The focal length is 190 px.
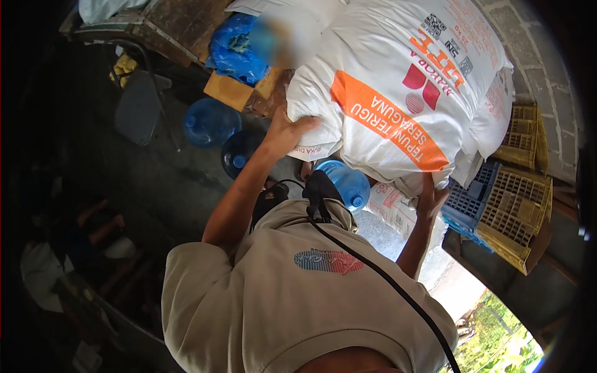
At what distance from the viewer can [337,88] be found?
252 mm

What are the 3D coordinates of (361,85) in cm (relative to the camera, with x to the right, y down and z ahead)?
(9.0, -15.4, 24.0)

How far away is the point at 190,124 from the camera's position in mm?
679

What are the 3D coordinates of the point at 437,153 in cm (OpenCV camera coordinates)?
(26.3, -7.2, 29.3)

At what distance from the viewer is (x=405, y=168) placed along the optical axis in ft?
1.08

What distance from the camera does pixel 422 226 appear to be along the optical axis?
334 mm

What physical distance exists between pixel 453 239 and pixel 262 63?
2070 millimetres

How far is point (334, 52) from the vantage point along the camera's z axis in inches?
9.04

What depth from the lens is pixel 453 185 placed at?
0.90 m

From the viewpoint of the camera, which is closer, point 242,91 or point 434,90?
point 434,90

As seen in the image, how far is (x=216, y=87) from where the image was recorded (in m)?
0.75

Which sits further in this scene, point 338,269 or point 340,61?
point 340,61

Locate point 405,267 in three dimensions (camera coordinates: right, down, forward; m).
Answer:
(0.235, 0.170, 0.354)

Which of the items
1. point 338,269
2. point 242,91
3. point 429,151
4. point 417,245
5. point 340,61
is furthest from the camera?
point 242,91

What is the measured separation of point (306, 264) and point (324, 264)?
0.02m

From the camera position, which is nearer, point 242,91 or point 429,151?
point 429,151

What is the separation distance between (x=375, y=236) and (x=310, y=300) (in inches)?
57.87

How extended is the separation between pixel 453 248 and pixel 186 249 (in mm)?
2031

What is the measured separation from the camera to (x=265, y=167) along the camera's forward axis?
12.07 inches

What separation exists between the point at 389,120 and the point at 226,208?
12.17 inches

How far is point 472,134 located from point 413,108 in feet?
1.70

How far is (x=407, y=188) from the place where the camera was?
35.5 cm

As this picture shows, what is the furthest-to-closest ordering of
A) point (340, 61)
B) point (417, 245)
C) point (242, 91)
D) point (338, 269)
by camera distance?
1. point (242, 91)
2. point (417, 245)
3. point (340, 61)
4. point (338, 269)
